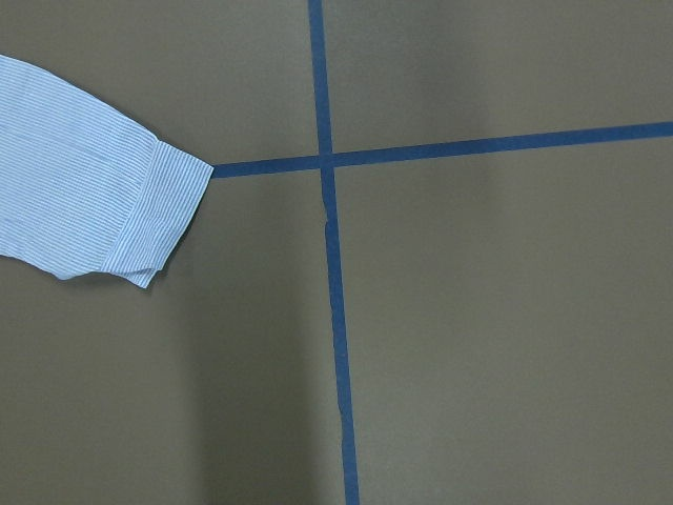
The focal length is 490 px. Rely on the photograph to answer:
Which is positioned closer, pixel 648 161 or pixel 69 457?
pixel 648 161

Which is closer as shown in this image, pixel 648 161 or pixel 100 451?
pixel 648 161

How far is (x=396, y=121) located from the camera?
0.35 m

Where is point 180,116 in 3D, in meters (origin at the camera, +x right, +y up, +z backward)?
(-0.118, 0.101, -0.364)

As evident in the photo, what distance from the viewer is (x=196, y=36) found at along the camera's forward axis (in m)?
0.36

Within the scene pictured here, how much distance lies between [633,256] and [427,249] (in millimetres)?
144

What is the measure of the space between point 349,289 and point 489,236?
10.7 cm

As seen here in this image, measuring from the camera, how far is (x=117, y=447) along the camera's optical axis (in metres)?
0.36

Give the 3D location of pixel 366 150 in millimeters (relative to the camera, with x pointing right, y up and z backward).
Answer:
(21, 73, -353)

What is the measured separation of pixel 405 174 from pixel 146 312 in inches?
8.59

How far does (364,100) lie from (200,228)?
154 millimetres

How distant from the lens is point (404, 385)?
351 millimetres

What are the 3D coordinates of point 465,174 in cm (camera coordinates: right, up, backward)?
(9.1, 5.5, -34.9)

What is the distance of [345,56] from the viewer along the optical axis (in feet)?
1.16

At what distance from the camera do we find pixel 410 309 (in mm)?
351

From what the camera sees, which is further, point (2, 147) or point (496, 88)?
point (2, 147)

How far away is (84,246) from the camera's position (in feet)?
1.18

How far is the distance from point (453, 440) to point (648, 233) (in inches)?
7.90

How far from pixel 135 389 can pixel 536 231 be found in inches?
12.47

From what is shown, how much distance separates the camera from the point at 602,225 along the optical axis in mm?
343

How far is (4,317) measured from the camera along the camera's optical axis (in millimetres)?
372
